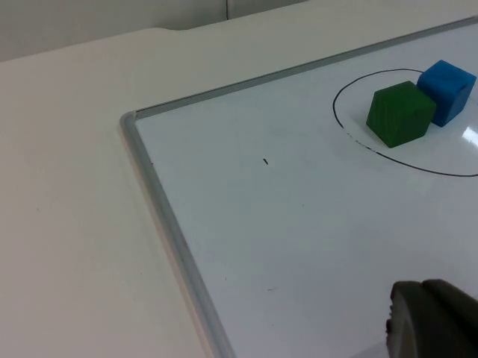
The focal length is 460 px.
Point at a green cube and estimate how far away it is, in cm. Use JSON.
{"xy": [402, 111], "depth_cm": 50.1}
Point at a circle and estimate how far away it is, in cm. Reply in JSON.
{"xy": [445, 152], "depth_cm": 53.2}
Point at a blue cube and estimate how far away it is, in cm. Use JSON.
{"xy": [444, 82], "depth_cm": 53.1}
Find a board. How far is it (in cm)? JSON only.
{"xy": [296, 219], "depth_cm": 46.9}
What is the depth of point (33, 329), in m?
0.394
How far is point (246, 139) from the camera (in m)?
0.552
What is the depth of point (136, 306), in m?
0.407
